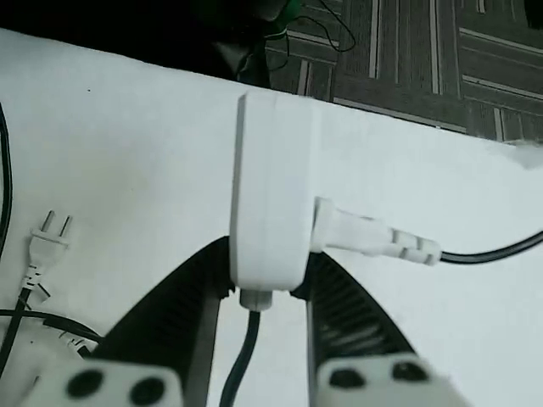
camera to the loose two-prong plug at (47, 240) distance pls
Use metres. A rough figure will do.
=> 0.27
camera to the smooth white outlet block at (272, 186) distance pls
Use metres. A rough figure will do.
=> 0.11
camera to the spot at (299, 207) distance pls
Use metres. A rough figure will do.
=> 0.11
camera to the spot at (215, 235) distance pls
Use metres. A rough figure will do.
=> 0.29
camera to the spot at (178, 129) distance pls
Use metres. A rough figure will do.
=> 0.32
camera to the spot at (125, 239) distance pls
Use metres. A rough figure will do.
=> 0.28
